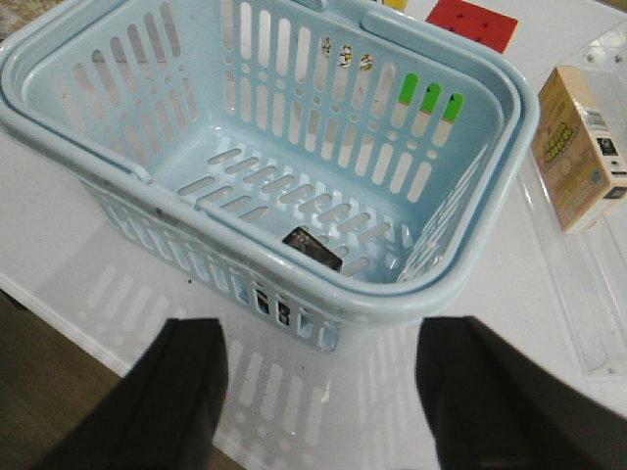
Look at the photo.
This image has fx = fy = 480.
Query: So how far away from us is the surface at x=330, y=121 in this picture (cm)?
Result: 45.4 cm or so.
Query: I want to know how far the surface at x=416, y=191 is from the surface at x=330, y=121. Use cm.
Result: Around 10.4 cm.
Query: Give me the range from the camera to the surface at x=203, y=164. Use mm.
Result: The camera is 494 mm from the surface at x=203, y=164.
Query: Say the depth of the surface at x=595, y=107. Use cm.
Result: Approximately 46.6 cm.
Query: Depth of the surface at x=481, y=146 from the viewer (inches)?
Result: That's 13.7 in.
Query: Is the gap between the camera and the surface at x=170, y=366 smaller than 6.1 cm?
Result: no
